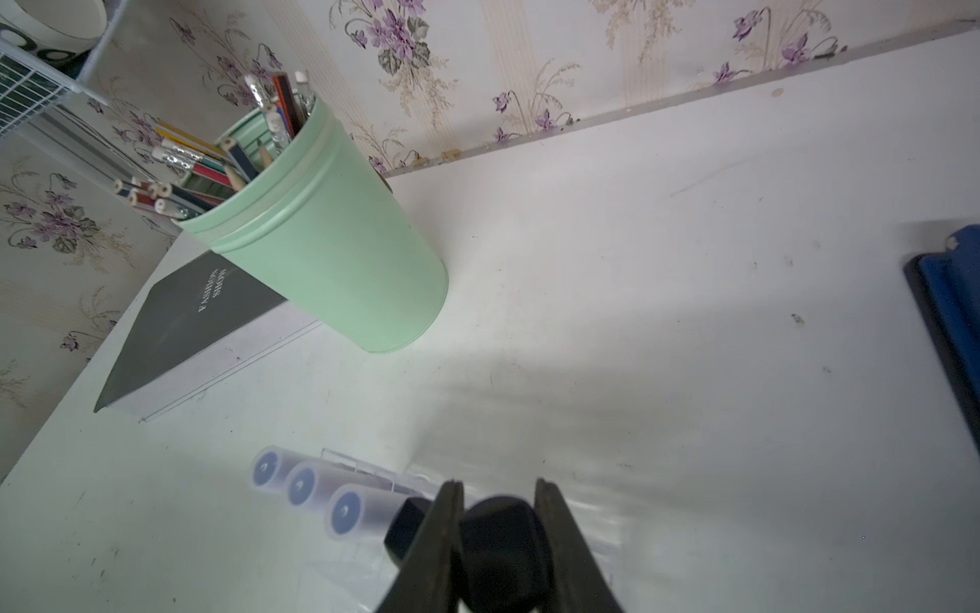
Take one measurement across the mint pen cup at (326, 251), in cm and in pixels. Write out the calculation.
Actual span: about 15.4 cm
Edges: (260, 174), (406, 345)
Apparent span = sqrt((406 - 260)^2 + (345 - 174)^2) = 225 px
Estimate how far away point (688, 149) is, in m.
0.289
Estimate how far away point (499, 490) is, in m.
0.210
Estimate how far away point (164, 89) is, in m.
0.448
